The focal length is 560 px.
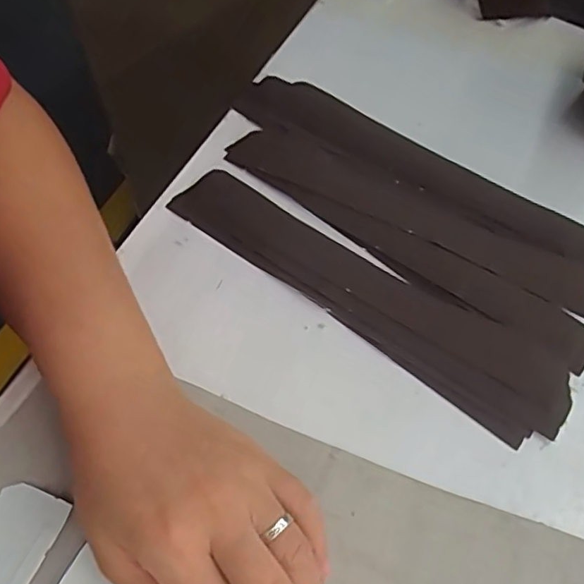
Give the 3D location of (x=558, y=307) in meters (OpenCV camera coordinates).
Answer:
(0.162, 0.009, 0.330)

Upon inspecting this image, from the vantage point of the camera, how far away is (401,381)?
0.307m

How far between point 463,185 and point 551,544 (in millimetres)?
242

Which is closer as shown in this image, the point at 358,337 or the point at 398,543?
the point at 398,543

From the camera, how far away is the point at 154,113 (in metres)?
0.976

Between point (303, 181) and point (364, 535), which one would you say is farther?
point (303, 181)

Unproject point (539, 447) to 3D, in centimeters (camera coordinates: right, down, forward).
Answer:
(13.0, 8.1, 27.9)

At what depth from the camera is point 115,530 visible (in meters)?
0.219

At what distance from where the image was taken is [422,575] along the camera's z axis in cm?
24.3

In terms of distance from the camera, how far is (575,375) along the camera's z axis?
0.995 feet

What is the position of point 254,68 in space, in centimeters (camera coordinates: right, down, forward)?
(-4.8, -30.4, 81.2)

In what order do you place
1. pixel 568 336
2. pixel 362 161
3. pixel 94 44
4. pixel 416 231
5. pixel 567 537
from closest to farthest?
pixel 567 537, pixel 568 336, pixel 416 231, pixel 362 161, pixel 94 44

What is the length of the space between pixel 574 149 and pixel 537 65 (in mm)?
101

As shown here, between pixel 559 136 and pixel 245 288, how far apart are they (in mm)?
302

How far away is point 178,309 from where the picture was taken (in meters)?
0.343

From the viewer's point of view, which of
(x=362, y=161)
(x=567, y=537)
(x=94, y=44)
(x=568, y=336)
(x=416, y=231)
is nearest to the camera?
(x=567, y=537)

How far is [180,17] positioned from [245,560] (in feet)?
2.706

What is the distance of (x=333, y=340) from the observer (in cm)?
32.4

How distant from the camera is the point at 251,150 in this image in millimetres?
413

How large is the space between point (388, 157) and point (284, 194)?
0.083m

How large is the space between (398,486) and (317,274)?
0.435 ft

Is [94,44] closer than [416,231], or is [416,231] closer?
[416,231]

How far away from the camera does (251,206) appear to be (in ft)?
1.268
